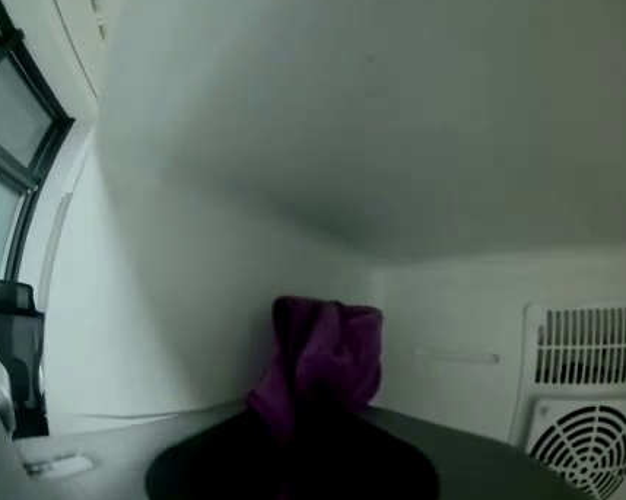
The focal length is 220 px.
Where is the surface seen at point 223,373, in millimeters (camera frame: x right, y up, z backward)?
(-40, -55, -83)

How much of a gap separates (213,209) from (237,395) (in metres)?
0.09

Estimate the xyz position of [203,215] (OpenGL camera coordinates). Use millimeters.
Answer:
(-46, 16, -88)

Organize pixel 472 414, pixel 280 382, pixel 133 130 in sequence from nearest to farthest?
pixel 133 130, pixel 280 382, pixel 472 414

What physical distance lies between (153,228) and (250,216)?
0.146ft

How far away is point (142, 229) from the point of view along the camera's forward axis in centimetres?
7.1

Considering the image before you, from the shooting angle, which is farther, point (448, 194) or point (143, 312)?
point (448, 194)

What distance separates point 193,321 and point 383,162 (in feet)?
0.31

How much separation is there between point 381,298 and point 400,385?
0.245ft

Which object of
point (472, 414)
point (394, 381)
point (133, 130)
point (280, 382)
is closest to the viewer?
point (133, 130)

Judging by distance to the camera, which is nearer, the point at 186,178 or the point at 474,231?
the point at 186,178

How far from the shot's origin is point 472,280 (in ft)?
0.47

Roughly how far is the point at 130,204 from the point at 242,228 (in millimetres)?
49

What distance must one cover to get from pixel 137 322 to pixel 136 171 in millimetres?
59

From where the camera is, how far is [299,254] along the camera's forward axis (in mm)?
126

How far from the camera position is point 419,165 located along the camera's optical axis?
0.07 m

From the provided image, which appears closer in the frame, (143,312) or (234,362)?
(143,312)

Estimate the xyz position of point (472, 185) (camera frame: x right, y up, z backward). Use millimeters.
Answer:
(64, 27, -79)

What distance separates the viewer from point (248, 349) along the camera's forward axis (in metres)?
0.10

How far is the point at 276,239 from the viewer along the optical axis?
4.53 inches

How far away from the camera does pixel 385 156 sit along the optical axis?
0.07 m

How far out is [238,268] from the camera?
0.10 m

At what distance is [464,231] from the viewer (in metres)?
0.11
